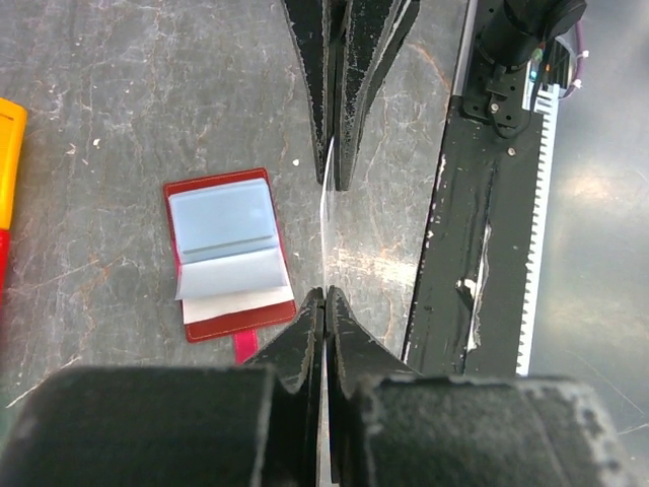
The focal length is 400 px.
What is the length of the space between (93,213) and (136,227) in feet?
0.143

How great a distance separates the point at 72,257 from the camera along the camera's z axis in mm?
374

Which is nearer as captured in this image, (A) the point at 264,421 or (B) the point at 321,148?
(A) the point at 264,421

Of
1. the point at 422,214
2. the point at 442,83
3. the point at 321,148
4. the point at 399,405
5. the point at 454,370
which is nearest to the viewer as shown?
the point at 399,405

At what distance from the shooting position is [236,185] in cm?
39.9

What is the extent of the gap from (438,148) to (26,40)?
456mm

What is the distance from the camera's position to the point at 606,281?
0.430 m

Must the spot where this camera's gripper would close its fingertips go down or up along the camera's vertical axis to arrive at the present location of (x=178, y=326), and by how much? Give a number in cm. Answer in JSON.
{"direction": "down", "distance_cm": 5.7}

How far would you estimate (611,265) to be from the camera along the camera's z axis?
43.5 cm

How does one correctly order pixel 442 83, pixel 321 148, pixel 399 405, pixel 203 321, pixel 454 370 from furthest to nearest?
pixel 442 83 → pixel 454 370 → pixel 203 321 → pixel 321 148 → pixel 399 405

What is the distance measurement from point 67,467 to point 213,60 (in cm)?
47.5

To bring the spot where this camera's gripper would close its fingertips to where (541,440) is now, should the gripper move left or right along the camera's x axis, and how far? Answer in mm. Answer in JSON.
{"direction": "right", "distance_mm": 18}

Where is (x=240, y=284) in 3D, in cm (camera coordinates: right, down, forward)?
(-8.4, 3.7, 37.4)

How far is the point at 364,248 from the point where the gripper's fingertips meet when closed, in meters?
0.264

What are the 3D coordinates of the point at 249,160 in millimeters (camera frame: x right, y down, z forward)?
(-84, -88, 416)

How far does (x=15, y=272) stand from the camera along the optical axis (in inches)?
14.36

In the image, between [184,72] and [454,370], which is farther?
[184,72]

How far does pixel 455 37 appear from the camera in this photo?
18.98 inches

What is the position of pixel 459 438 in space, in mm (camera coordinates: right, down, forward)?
(10, 15, 31)

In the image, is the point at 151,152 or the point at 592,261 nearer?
the point at 151,152

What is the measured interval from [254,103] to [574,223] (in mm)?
379

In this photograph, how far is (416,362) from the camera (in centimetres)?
38.8

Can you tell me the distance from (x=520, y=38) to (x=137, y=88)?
409mm

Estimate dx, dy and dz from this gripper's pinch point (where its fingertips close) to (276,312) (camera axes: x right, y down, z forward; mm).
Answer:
(-49, 45, 226)

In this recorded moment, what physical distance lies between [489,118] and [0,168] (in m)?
0.491

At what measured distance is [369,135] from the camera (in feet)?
1.439

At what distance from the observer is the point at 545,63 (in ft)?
1.584
